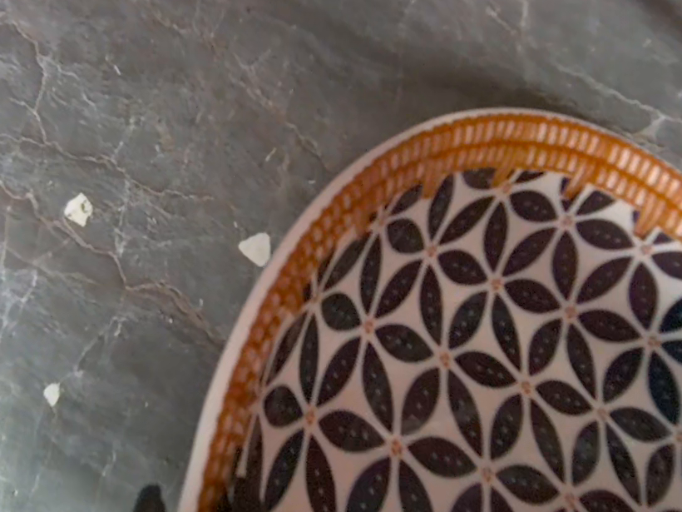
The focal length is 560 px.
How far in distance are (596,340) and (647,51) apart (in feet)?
0.299

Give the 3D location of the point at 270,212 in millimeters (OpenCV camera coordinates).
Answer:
(-20, -11, 154)

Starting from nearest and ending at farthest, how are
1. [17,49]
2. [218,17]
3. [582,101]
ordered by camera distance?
[17,49], [218,17], [582,101]

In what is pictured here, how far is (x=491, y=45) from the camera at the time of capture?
0.183 m

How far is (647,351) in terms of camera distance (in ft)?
0.600

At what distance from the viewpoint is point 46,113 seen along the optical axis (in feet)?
0.418

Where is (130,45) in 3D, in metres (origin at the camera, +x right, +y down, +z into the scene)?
(-0.055, -0.052, 0.136)

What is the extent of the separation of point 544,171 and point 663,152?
0.065 m

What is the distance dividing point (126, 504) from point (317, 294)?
0.073 m

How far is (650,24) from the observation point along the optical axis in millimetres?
207

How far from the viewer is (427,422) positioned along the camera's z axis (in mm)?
148

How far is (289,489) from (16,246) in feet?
0.270

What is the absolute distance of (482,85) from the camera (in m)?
0.181

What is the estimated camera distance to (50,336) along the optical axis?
129 mm

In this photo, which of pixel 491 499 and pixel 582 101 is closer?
pixel 491 499

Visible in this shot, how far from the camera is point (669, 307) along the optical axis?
18.5 cm

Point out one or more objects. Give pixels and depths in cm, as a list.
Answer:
- white black-patterned plate (561, 449): 17.0 cm

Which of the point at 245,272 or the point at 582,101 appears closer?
the point at 245,272
